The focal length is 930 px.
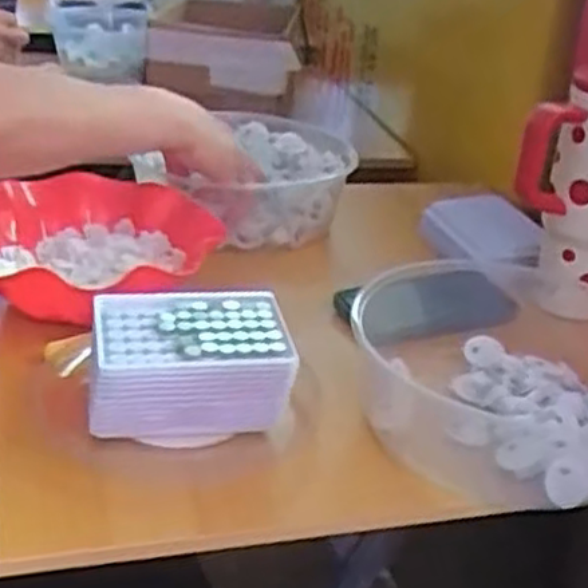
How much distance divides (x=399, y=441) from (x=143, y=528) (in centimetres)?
20.9

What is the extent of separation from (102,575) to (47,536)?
16.7 cm

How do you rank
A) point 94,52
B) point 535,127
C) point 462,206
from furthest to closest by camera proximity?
point 94,52
point 462,206
point 535,127

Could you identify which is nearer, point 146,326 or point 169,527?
point 169,527

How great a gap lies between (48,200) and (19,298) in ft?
0.779

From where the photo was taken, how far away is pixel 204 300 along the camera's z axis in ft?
2.247

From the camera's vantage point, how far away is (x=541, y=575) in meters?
1.170

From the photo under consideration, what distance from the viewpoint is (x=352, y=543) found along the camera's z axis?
822mm

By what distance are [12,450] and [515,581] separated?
0.769 m

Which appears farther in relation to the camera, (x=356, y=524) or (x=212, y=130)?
(x=212, y=130)

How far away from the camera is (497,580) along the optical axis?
1176mm

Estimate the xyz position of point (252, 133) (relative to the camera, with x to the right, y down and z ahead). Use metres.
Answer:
(-0.051, -0.199, 1.170)

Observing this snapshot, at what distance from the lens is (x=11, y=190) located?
38.06 inches

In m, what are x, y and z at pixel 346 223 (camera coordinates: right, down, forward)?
(0.061, -0.082, 1.080)

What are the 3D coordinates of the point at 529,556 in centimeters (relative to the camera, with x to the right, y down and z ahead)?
(30.1, 33.5, 116.4)

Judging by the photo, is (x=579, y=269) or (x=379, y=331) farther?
(x=579, y=269)

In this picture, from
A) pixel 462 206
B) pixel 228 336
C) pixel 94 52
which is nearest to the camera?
pixel 228 336

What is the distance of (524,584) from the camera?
117.8 centimetres

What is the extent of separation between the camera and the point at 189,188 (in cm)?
95.2

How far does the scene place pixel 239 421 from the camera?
0.653m

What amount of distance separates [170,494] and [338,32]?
7.579 ft

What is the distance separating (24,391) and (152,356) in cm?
12.5

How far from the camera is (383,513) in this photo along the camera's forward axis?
23.58 inches
